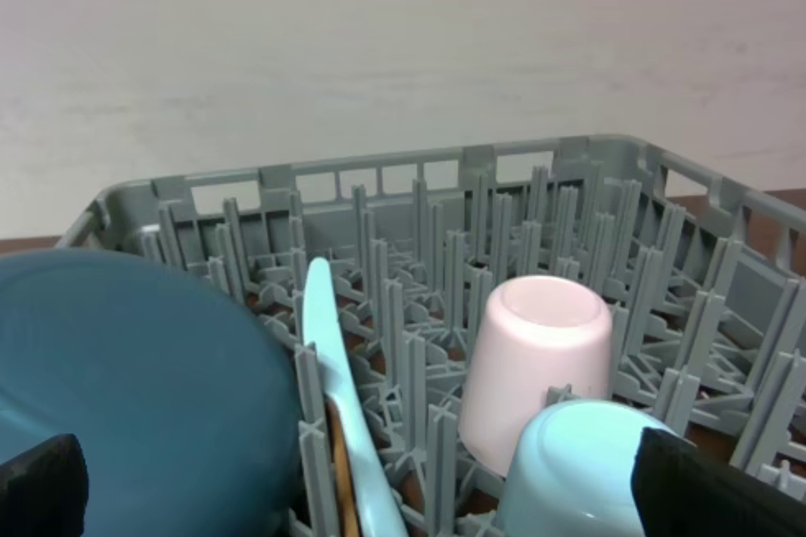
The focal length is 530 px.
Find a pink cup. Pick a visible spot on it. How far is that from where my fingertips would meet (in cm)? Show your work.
Where the fingertips would meet: at (361, 478), depth: about 9.5 cm
Pink cup: at (544, 337), depth: about 23.1 cm
Ahead = object depth - fingertip depth = 23.1 - 9.5 = 13.6 cm
Right of the fingertips: about 7.9 cm
Down from the fingertips: about -1.1 cm
Total distance = sqrt(ahead^2 + right^2 + down^2) = sqrt(13.6^2 + 7.9^2 + (-1.1)^2) = 15.8 cm
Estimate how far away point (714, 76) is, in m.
0.561
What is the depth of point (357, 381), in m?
0.354
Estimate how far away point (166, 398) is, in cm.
21.0
